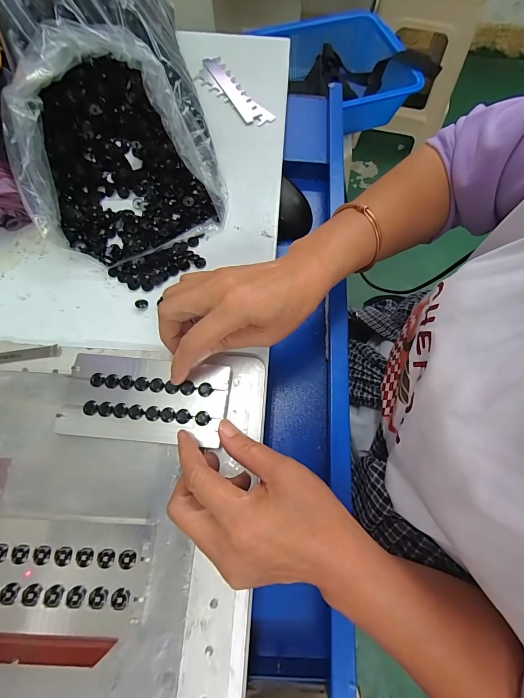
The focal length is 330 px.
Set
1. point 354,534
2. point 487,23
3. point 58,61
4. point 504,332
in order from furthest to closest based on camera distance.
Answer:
point 487,23
point 58,61
point 354,534
point 504,332

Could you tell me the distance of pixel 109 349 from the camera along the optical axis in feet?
0.951

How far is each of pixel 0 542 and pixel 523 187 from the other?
0.437 meters

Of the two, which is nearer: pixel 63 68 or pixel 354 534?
pixel 354 534

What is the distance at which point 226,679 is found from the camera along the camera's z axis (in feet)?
0.729

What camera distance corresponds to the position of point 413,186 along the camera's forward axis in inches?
10.61

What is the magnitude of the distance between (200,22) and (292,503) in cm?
119.2

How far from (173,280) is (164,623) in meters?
0.259

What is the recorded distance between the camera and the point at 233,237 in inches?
12.91

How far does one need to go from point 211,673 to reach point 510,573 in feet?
0.629

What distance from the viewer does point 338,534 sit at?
203mm

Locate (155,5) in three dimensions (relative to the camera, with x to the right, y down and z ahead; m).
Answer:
(-0.114, -0.368, 0.339)

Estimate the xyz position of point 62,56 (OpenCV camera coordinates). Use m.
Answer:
(-0.170, -0.252, 0.280)

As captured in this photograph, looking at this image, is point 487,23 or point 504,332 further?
point 487,23

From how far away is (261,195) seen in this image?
34.0 cm

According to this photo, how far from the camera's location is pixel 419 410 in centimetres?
20.8

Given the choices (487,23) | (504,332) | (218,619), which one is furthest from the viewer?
(487,23)

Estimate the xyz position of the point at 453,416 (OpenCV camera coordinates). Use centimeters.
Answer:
(11.0, 3.8, 18.4)

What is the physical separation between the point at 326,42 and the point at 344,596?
96.6 centimetres

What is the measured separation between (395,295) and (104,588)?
20.04 inches

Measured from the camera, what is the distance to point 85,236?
1.056 feet

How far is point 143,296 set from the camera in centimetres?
31.0

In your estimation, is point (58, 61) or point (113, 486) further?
point (58, 61)
